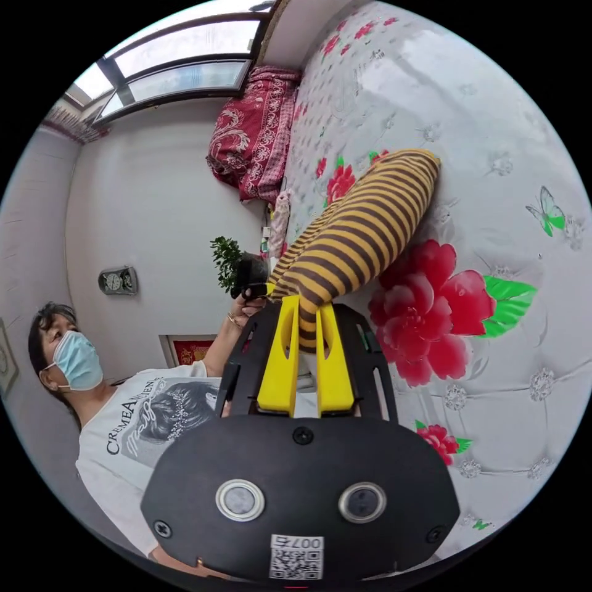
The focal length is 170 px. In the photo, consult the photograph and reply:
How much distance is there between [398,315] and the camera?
0.651ft

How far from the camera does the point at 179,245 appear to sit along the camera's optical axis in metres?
1.171

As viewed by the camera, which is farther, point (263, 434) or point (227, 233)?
point (227, 233)

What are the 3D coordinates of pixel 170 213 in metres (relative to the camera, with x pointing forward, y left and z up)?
(1.060, 1.033, 0.724)

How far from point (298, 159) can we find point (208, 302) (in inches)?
50.51

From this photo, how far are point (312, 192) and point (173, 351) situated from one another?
1.952 m

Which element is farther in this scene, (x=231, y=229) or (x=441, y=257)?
(x=231, y=229)

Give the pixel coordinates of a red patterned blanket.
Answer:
(253,135)

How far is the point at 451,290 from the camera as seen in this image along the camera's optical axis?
0.433 feet

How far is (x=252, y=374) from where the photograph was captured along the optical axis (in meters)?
0.070

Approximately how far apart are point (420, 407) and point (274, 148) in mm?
1216

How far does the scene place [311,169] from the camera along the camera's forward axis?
1.564ft

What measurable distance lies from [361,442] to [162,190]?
1748 millimetres

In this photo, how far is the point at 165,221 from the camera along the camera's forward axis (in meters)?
1.064

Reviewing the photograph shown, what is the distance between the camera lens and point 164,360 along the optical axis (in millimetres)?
1424

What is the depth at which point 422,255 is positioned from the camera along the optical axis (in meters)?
0.162

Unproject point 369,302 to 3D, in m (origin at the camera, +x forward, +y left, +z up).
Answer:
(0.246, -0.108, 0.001)

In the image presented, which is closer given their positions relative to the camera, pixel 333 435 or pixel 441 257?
pixel 333 435
